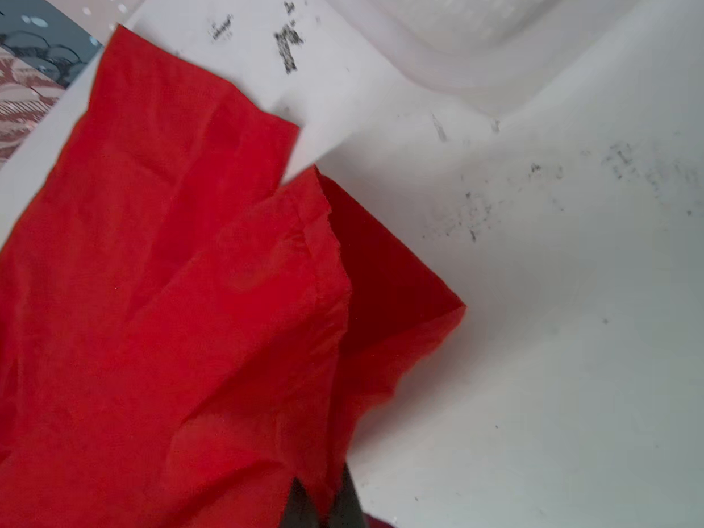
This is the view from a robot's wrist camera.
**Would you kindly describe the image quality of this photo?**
The photo looks slightly soft and grainy, but the main shapes are still clear.

**Give the depth of the cloth at (144, 335) relative to the camera. Give it in inches.**
11 inches.

**I'd like to know the distance between point (278, 516) and the cloth at (144, 335). Give it in inches.**
8 inches.

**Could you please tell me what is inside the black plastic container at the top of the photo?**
The container is whitish and translucent, not black.

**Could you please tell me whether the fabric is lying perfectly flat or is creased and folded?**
Creased and folded

